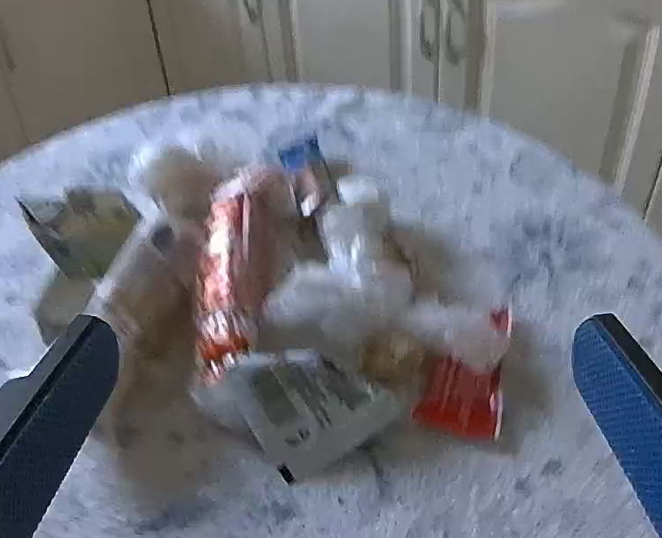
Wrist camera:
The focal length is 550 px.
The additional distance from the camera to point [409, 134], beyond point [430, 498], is 0.177 m.
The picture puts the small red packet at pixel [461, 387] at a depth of 0.235 m.
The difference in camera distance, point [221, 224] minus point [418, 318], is 0.043 m.
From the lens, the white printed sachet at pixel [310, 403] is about 0.222 m away.
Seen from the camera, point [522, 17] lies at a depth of 0.703 m.
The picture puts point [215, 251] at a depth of 0.273 m.
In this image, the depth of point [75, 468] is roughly 0.223 m.
